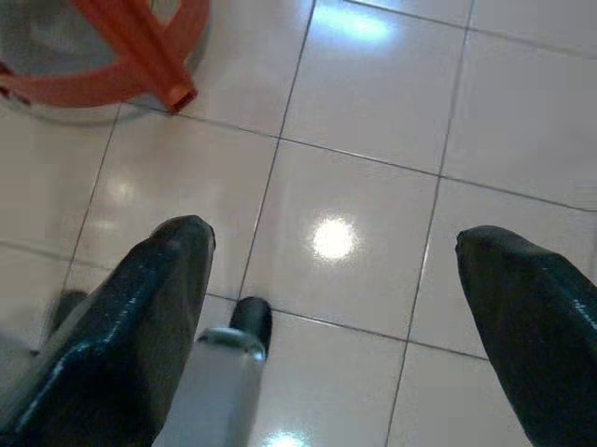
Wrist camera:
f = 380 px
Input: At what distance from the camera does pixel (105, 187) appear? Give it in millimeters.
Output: Around 660 millimeters.
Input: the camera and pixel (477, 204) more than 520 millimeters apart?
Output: yep
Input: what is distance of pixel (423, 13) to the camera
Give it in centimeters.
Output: About 73.0 centimeters.
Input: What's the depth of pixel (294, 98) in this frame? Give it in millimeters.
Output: Around 694 millimeters.
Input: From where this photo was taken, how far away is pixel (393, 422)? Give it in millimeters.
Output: Roughly 618 millimeters from the viewpoint.
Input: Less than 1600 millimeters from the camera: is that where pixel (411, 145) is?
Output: yep
